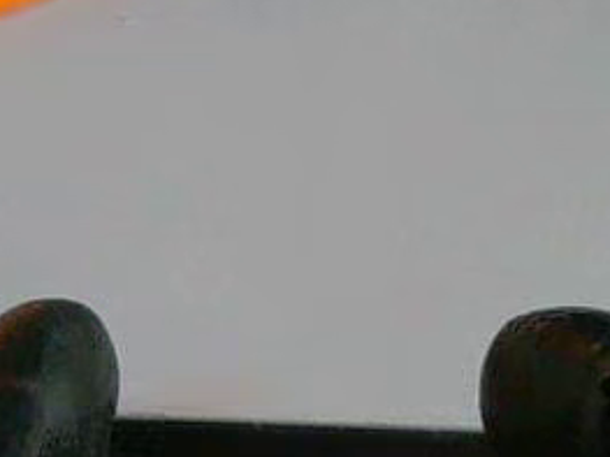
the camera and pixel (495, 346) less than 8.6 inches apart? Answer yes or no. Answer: yes
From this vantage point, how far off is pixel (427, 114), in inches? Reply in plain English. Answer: Measured from the camera, pixel (427, 114) is 8.0 inches away.
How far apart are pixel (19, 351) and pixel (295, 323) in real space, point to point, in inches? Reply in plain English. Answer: Pixel (19, 351) and pixel (295, 323) are 2.9 inches apart.
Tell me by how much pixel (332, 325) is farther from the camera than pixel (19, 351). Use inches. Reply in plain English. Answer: Measured from the camera, pixel (332, 325) sits behind pixel (19, 351) by 2.7 inches.
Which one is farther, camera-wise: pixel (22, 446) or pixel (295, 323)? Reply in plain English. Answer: Checking pixel (22, 446) against pixel (295, 323), the farther from the camera turns out to be pixel (295, 323).
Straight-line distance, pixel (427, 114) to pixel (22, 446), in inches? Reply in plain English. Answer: The actual distance between pixel (427, 114) and pixel (22, 446) is close to 5.9 inches.
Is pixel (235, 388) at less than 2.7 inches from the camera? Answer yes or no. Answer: no
